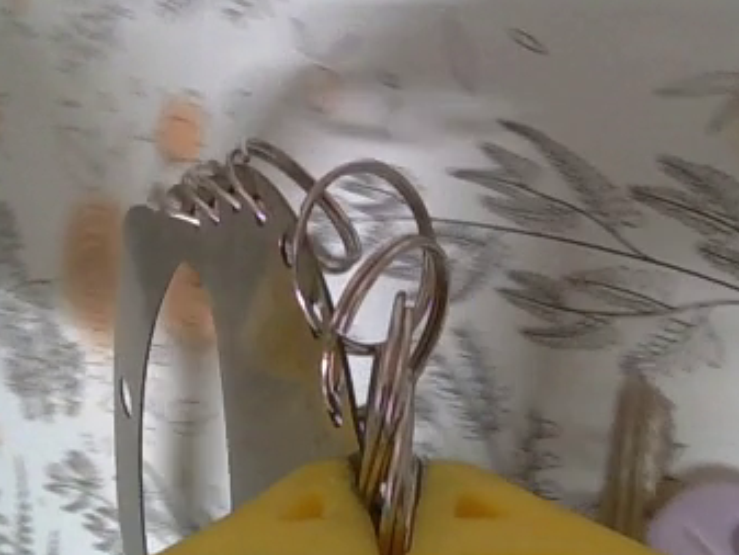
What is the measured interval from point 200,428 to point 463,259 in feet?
0.303

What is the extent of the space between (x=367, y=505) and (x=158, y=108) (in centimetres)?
14.9

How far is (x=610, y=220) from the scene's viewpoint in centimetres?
13.3

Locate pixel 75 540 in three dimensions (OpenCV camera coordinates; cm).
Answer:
(-8.7, 7.7, 26.3)

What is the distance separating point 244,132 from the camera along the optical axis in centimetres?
18.9

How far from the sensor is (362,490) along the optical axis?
0.285 ft

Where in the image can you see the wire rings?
[371,262]

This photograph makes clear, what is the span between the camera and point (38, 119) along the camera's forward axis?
0.249 meters

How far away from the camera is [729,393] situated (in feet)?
0.410

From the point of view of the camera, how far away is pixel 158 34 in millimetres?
205

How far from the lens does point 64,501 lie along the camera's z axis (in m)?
0.265

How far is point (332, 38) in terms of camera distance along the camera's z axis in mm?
167

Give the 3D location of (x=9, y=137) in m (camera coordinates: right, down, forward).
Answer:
(-0.111, -0.043, 0.262)

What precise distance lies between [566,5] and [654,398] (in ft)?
0.206

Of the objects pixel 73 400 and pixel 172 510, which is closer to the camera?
pixel 172 510

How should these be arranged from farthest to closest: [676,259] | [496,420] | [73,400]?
[73,400] > [496,420] > [676,259]

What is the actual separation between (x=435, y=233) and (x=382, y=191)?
0.015 metres

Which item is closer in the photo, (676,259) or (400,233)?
(676,259)
